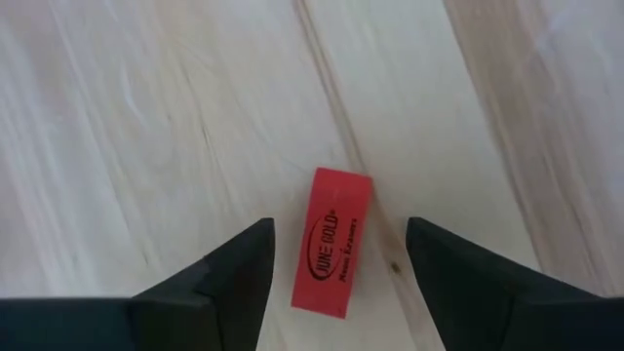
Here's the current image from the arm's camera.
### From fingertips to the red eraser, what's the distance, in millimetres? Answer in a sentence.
Measured at the fingertips, my distance to the red eraser is 8 millimeters.

